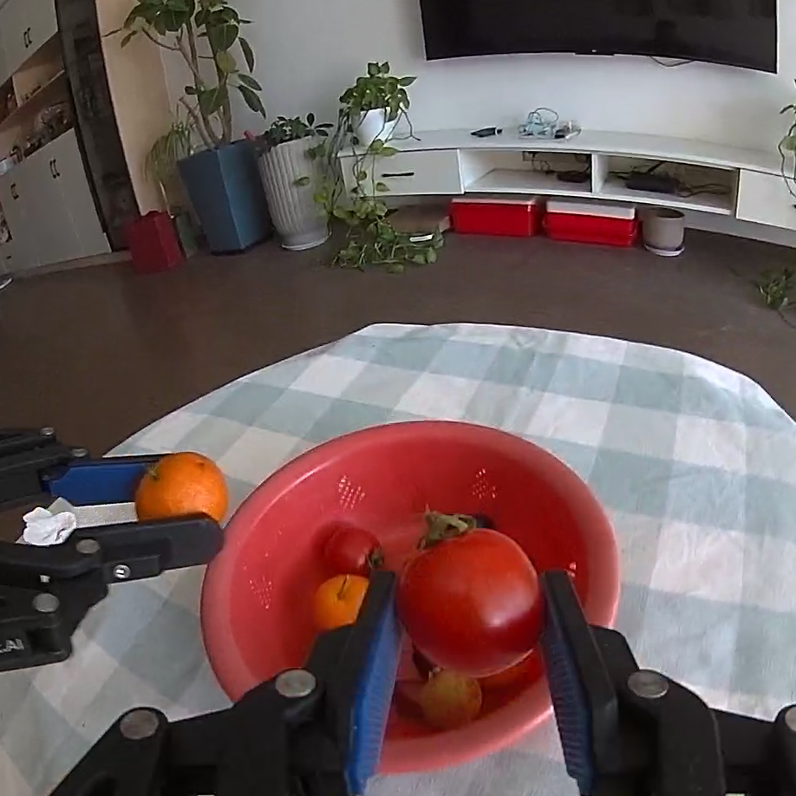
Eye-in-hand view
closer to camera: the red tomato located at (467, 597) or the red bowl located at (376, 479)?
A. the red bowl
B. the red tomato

B. the red tomato

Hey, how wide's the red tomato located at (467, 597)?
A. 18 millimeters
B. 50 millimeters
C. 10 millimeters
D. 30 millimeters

D. 30 millimeters

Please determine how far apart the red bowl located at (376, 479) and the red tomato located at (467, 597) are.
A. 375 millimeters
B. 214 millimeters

B. 214 millimeters

